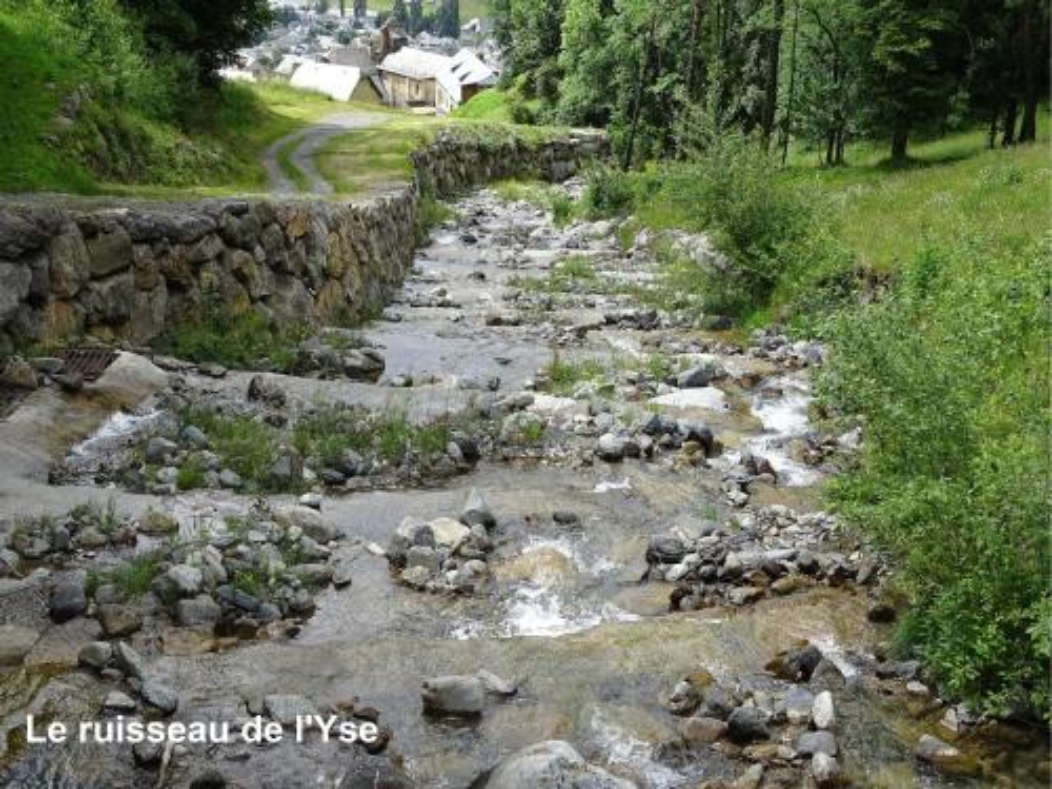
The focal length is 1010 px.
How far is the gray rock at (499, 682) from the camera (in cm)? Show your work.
Edges: (476, 674), (518, 691)
Real span ~ 35.8 cm
Span in pixels = sqrt((518 - 476)**2 + (691 - 674)**2) = 45 px
Distance = focal length * real span / span in pixels = 1010 * 35.8 / 45 = 803.5 cm
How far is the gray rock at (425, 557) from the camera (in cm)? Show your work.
Edges: (406, 554), (443, 560)
Real span ~ 38.7 cm
Span in pixels = sqrt((443 - 406)**2 + (560 - 554)**2) = 37 px
Distance = focal length * real span / span in pixels = 1010 * 38.7 / 37 = 1056.4 cm
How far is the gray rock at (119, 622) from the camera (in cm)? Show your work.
Edges: (98, 621), (143, 621)
Real span ~ 37.1 cm
Span in pixels = 143 - 98 = 45 px
Distance = focal length * real span / span in pixels = 1010 * 37.1 / 45 = 832.7 cm
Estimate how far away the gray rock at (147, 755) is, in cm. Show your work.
Edges: (132, 754), (163, 754)
Real span ~ 20.5 cm
Span in pixels = 163 - 132 = 31 px
Distance = focal length * real span / span in pixels = 1010 * 20.5 / 31 = 667.9 cm
